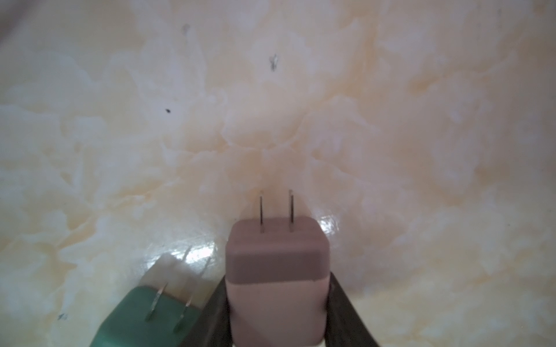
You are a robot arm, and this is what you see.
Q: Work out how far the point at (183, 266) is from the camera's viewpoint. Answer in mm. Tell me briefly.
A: The point at (183, 266) sits about 99 mm away.
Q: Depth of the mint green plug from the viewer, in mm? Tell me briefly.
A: Roughly 85 mm.
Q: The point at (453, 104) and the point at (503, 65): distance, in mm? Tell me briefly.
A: Straight line: 28 mm.
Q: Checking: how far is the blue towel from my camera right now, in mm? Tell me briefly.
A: I'd need a view that shows the blue towel, and this one doesn't.
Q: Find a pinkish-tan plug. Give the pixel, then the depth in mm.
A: (276, 255), 72 mm
